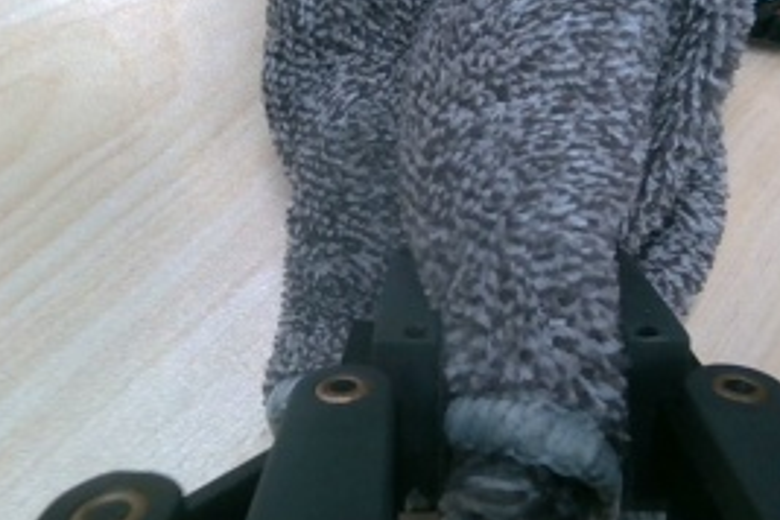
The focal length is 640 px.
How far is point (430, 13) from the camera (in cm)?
9.6
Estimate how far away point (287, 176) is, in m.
0.127
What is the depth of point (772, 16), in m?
0.152
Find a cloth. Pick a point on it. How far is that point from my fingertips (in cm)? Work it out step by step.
Where the fingertips would meet: pixel (498, 291), depth ≈ 11.4 cm
Cloth: pixel (512, 118), depth ≈ 8.1 cm
Forward = object depth − fingertip depth = 8.1 − 11.4 = -3.3 cm
Right of the fingertips ≈ -0.1 cm
Down from the fingertips ≈ -2.4 cm
Distance = √(forward² + right² + down²) = √((-3.3)² + (-0.1)² + (-2.4)²) = 4.1 cm
